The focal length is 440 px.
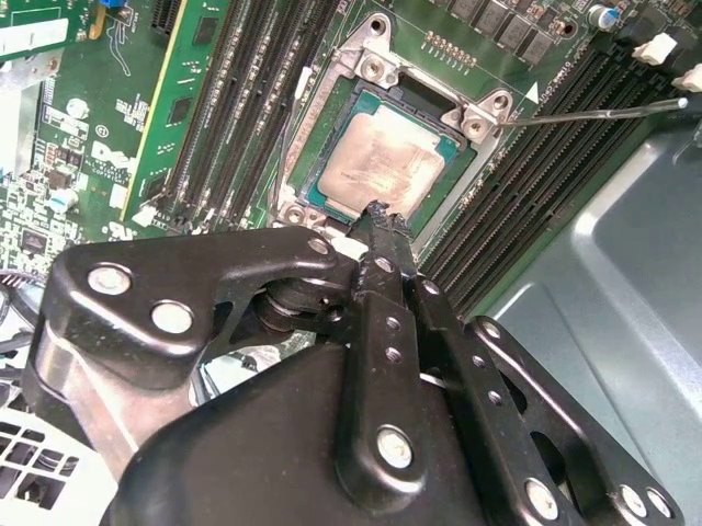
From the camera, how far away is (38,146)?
184mm

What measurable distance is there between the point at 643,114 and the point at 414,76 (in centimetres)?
7.9

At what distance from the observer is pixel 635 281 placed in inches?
6.41

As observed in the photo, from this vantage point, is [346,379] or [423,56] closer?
[346,379]

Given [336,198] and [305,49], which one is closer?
[305,49]

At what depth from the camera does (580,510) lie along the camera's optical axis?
0.08 meters

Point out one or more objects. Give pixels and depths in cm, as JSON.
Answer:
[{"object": "cpu", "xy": [378, 164], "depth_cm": 17.9}]

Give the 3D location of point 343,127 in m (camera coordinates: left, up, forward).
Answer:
(0.002, 0.053, 0.173)

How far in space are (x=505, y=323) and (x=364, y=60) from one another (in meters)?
0.14

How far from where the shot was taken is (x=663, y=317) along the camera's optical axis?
5.79 inches

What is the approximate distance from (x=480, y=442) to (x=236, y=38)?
154 millimetres

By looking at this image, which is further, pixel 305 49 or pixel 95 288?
pixel 305 49

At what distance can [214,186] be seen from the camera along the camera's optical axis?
0.19 m

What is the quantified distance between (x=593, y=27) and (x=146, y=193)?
178 mm

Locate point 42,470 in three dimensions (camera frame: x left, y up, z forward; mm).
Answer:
(159, -109, 223)

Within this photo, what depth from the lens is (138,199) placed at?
16.7 cm

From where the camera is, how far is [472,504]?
0.07m

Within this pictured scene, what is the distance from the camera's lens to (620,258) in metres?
0.17
